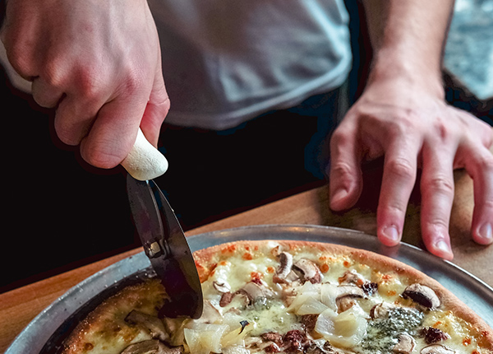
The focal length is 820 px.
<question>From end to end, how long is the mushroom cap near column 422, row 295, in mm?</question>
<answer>Looks like 32 mm.</answer>
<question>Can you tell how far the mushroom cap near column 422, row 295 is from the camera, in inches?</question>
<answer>It's roughly 27.6 in from the lens.</answer>
